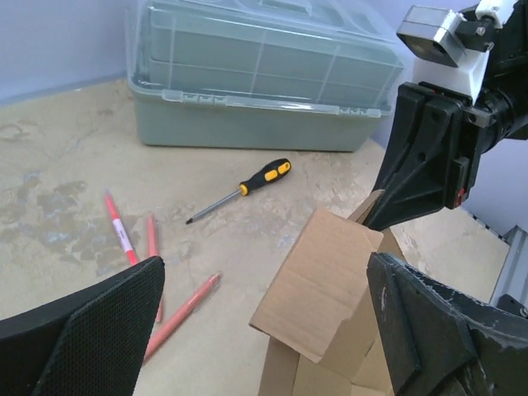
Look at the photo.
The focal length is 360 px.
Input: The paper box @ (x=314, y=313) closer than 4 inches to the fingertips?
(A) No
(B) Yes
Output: B
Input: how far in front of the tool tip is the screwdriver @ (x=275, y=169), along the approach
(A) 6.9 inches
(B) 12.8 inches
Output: B
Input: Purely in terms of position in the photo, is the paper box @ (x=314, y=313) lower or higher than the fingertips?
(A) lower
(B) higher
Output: A
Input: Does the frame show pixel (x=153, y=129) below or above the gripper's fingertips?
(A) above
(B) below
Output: A
